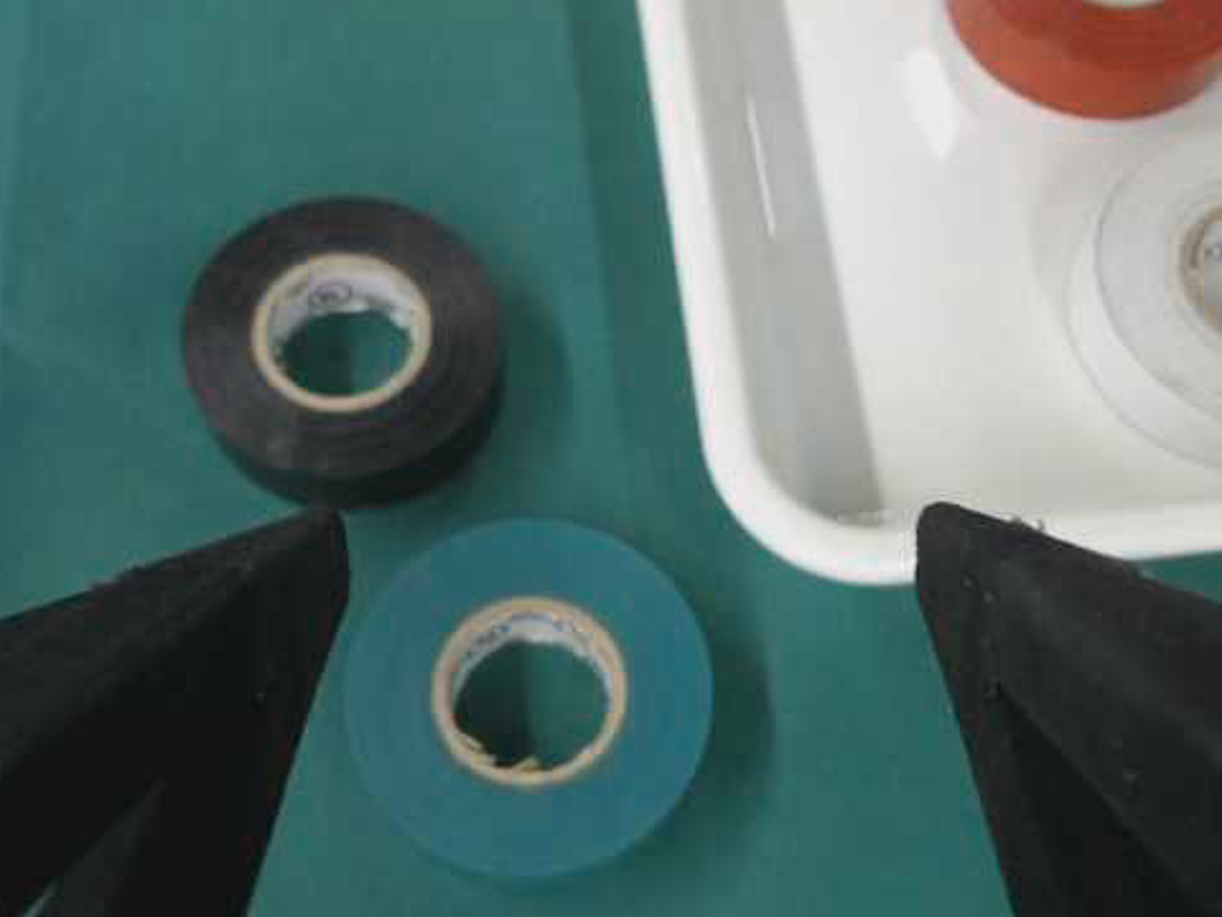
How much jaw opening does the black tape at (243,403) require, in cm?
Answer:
6.5 cm
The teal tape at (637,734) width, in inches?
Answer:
2.8 in
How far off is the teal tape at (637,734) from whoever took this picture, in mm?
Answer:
315 mm
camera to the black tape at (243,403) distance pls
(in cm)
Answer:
33.4 cm
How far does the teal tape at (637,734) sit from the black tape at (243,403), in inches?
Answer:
4.1 in
